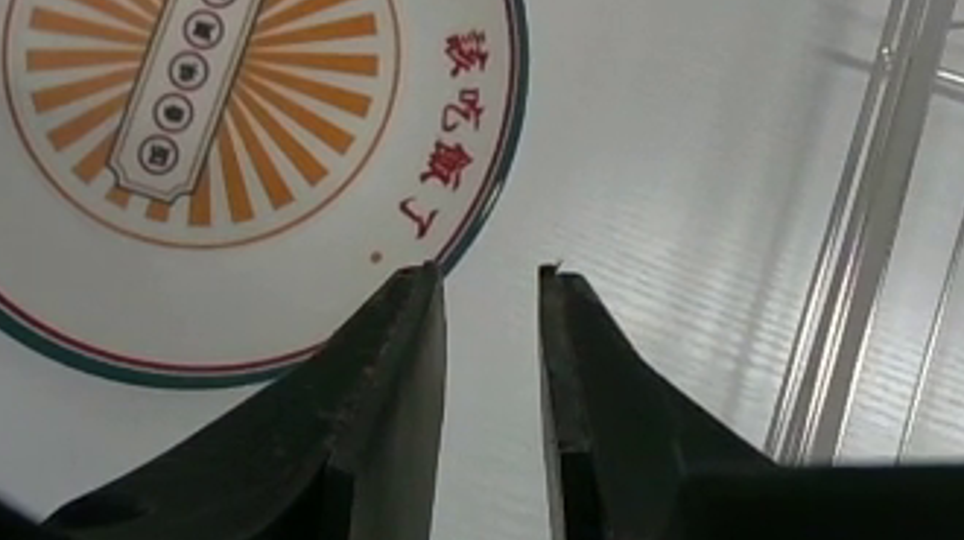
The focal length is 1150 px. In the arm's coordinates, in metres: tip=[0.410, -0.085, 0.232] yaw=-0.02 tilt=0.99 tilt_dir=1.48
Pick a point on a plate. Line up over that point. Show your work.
Plate: pixel (197, 13)
Spot straight below the gripper: (438, 293)
Error right in the picture ≈ -0.076 m
Error up in the picture ≈ 0.088 m
Picture right, in the arm's axes = (cos(yaw), sin(yaw)) = (cos(-0.02), sin(-0.02)) = (1.000, -0.020)
Picture up, in the arm's axes = (-sin(yaw), cos(yaw)) = (0.020, 1.000)
Move = error right × picture right + error up × picture up = -0.076 × (1.000, -0.020) + 0.088 × (0.020, 1.000) = (-0.074, 0.090) m
New position = tip + move = (0.410, -0.085) + (-0.074, 0.090) = (0.336, 0.005) m
Length of the move = √((-0.074)² + 0.090²) = 0.117 m
Lined up before the move (within 0.02 m)? 0.117 ≥ 0.02, so no
